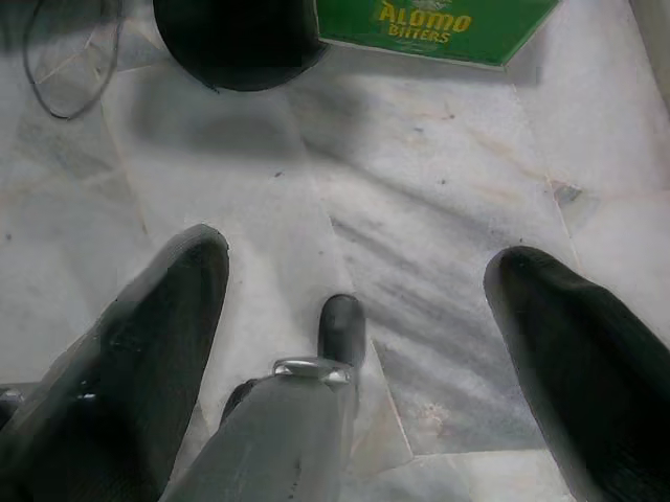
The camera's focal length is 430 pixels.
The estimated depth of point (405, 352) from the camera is 63.0 centimetres.
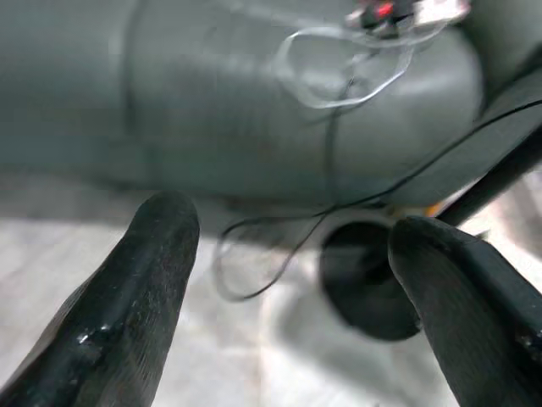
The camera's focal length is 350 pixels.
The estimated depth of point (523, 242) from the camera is 97.3 centimetres.
